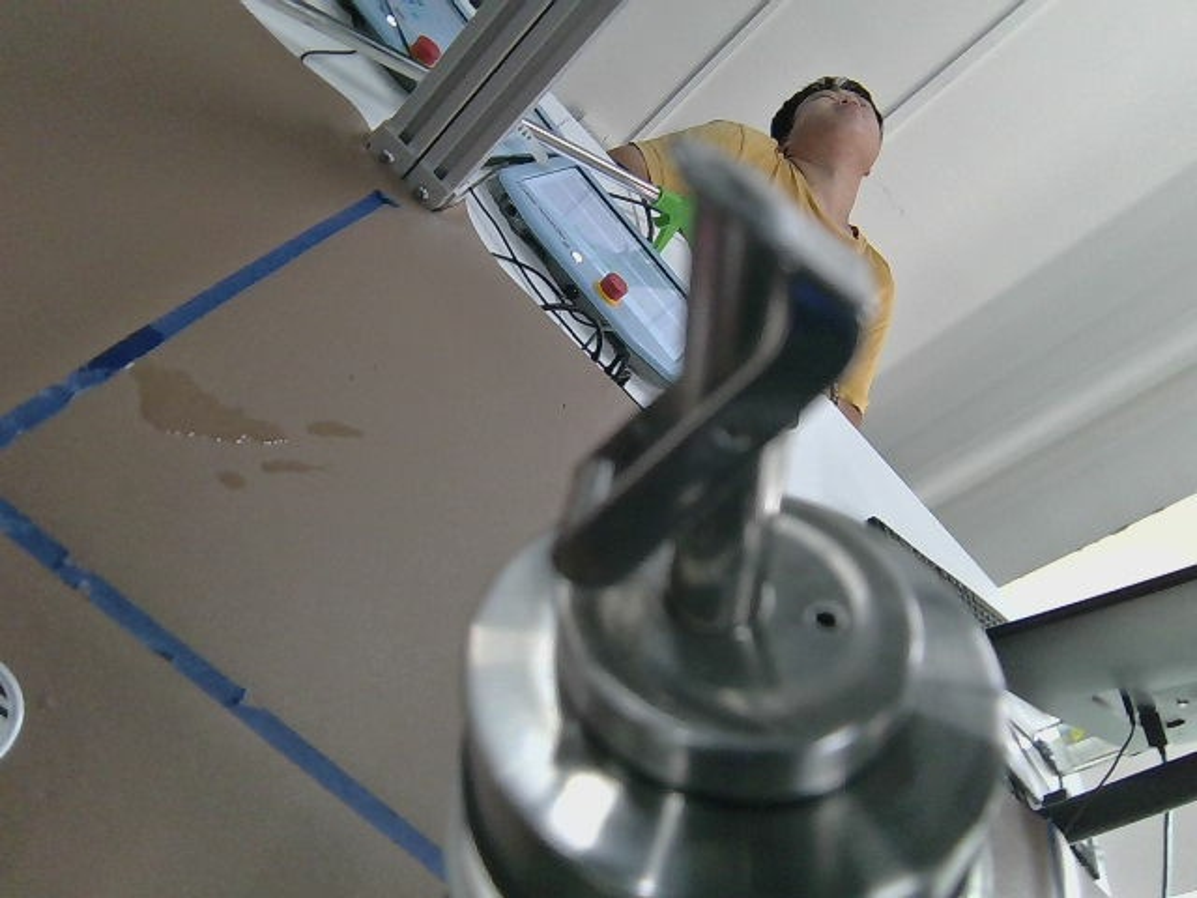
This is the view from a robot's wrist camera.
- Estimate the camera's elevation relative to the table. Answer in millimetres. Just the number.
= 306
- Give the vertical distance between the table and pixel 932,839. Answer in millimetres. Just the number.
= 247
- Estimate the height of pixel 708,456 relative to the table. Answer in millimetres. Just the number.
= 253
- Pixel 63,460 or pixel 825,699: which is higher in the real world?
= pixel 825,699
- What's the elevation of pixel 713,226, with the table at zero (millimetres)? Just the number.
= 273
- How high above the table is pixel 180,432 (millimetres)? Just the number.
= 0
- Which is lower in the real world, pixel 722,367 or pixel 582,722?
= pixel 582,722
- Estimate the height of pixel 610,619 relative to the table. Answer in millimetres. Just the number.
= 218
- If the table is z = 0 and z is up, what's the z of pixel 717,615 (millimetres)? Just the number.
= 233
